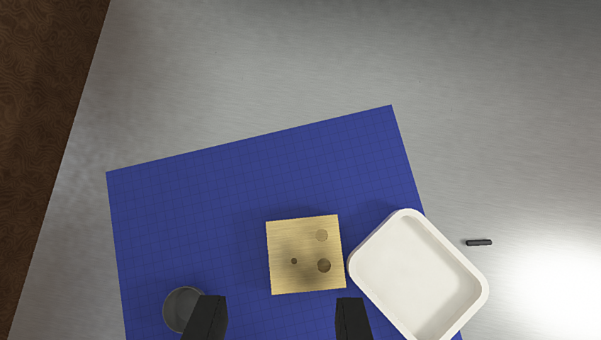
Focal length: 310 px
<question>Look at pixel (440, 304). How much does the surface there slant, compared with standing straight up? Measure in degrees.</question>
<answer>90</answer>
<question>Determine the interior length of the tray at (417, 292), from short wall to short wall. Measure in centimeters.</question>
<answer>13.0</answer>
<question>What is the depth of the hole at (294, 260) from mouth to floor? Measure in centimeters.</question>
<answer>1.4</answer>
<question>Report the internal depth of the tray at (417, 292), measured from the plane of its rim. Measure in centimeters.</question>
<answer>1.7</answer>
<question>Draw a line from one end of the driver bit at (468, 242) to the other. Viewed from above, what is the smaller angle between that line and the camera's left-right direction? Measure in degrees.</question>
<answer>3</answer>
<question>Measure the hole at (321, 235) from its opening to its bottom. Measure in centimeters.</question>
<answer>0.8</answer>
